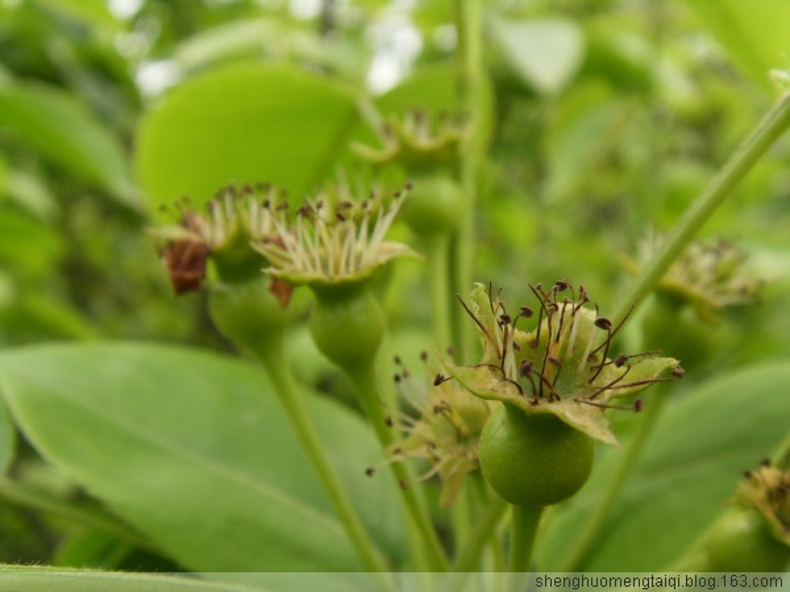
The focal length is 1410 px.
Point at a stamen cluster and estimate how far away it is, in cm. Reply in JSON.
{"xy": [556, 358], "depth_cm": 9.1}
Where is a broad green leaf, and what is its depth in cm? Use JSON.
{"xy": [244, 133], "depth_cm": 14.9}
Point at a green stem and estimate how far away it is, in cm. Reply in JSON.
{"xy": [317, 455], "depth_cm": 11.2}
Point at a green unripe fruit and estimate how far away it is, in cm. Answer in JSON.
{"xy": [533, 457], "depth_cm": 8.9}
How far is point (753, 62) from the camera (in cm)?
14.3
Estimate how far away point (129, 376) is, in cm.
13.6
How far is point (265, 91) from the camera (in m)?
0.146
